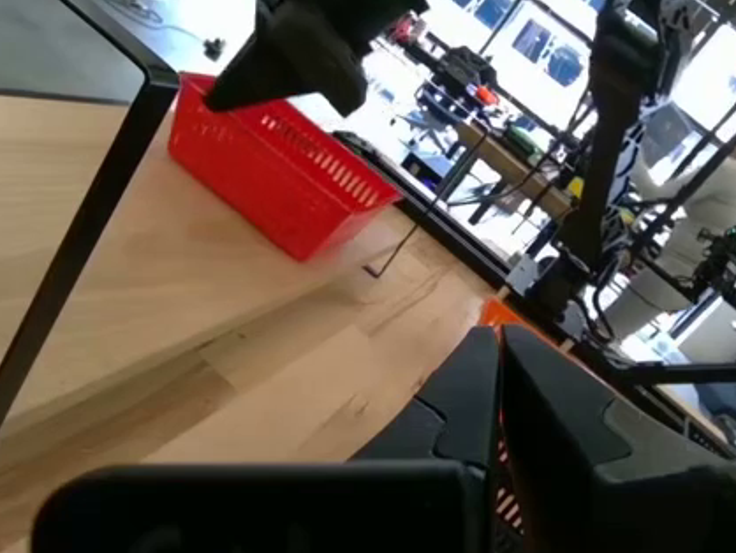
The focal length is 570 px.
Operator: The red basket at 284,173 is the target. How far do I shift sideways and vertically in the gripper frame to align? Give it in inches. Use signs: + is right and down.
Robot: (-5, 1)
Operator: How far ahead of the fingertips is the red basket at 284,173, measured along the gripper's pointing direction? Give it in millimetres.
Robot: 296
